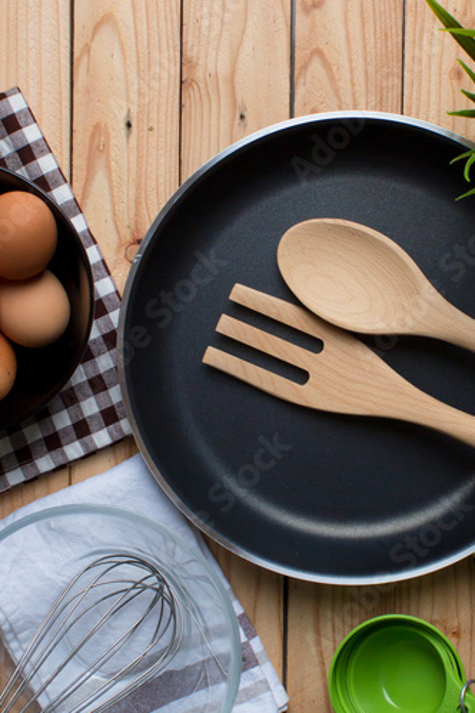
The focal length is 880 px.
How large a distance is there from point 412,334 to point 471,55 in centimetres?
20

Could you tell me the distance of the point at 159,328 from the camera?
2.15 feet

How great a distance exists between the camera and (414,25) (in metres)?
0.66

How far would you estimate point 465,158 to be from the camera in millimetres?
641

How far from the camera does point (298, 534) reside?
0.67m

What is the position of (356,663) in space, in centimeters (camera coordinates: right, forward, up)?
(9, 65, -22)

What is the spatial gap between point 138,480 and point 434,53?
1.27 ft

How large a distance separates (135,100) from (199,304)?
0.16 meters

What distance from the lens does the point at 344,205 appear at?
661mm

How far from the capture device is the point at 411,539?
666mm

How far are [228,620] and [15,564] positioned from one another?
6.2 inches

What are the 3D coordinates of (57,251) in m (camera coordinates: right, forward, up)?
(-0.12, 0.61, 0.07)

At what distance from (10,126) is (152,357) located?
20 centimetres

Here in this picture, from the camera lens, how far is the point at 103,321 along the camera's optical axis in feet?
2.14

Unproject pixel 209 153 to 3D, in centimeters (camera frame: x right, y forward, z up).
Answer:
(-2, 67, 15)

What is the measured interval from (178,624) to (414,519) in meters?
0.19

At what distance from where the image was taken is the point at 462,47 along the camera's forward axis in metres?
0.60

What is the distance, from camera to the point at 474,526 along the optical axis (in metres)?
0.65
